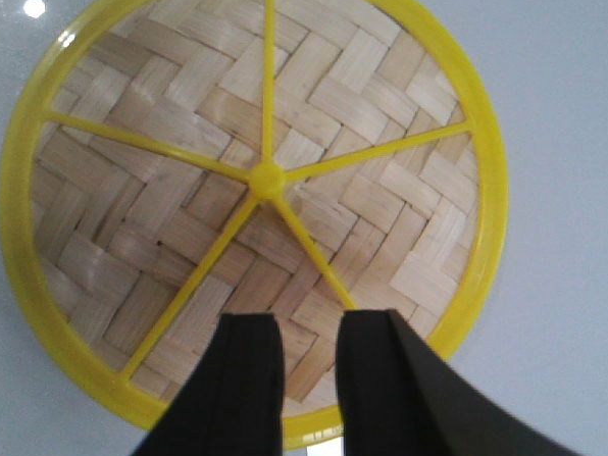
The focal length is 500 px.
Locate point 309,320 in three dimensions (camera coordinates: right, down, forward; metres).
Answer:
(0.002, 0.038, 0.206)

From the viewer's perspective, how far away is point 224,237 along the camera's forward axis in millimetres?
197

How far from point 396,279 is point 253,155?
79mm

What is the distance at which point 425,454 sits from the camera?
3.04 inches

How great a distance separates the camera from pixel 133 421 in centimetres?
21.1

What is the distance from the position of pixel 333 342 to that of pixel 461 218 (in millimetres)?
78

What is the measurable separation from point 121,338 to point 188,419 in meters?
0.136

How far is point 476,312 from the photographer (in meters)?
0.226

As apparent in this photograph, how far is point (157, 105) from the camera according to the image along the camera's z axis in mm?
203

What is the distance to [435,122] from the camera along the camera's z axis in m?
0.221

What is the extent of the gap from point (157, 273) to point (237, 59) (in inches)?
3.67

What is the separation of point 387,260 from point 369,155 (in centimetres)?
4.4

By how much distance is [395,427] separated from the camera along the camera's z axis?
8.3cm

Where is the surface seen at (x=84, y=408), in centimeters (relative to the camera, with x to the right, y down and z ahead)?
(-9.7, 8.0, 22.6)

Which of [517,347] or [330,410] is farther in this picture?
[517,347]

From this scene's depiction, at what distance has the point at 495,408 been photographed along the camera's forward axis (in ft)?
0.264

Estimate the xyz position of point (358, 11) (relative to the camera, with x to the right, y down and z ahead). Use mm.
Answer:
(24, -96, 222)

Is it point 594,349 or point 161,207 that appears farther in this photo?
point 594,349

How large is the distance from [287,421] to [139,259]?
0.091m

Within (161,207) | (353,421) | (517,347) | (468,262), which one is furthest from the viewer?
(517,347)

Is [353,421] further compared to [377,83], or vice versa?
[377,83]

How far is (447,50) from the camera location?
0.754ft

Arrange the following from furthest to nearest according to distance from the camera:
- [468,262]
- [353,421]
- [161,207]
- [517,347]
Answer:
[517,347], [468,262], [161,207], [353,421]
